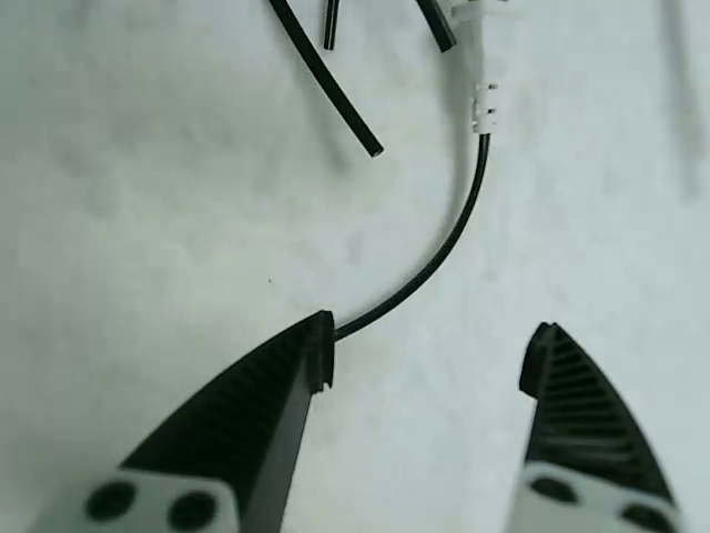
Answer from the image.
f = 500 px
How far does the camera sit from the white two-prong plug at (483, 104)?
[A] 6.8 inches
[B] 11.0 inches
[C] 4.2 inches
A
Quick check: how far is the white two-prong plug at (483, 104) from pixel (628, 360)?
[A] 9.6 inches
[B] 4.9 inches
B
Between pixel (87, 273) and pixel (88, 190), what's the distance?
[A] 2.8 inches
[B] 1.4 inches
B
